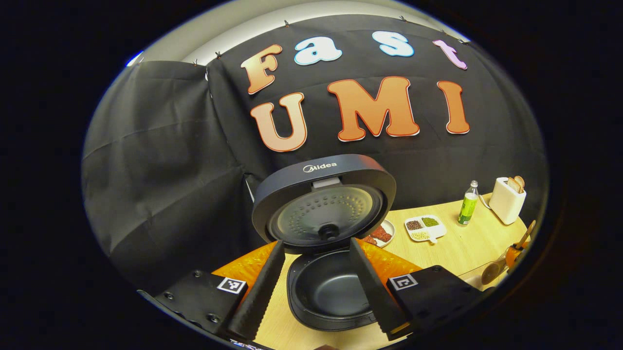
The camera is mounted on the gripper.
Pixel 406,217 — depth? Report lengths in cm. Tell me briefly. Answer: From the viewpoint of this photo, pixel 406,217 is 59.7 cm away.
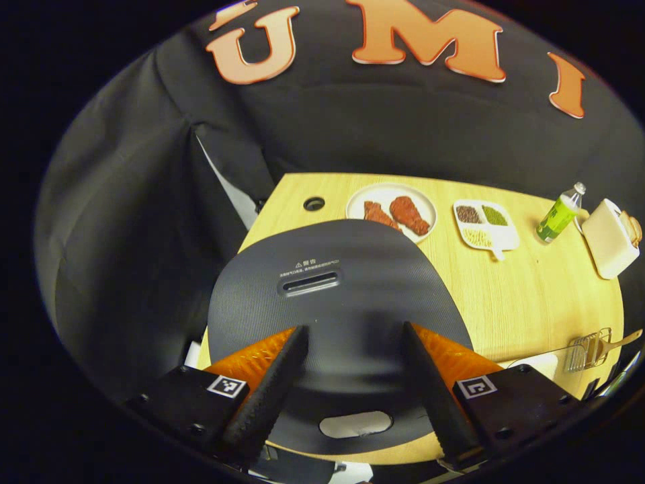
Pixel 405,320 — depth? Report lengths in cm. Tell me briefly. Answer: From the viewpoint of this photo, pixel 405,320 is 13.6 cm away.
